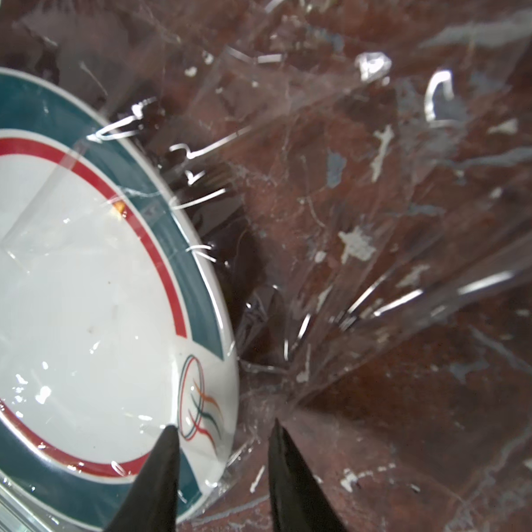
If I wanted my jaws lined up with the plate at (73, 348), how far would I slide sideways? Use m.

left 0.066 m

Would moving the gripper 0.03 m in its pointing direction leave it still before the plastic wrap at (366, 193)?

nope

Depth to the plate at (73, 348), please. Use m.

about 0.131 m

Say whether I should move up or down, in my camera's view, to point at the plastic wrap at (366, 193).

up

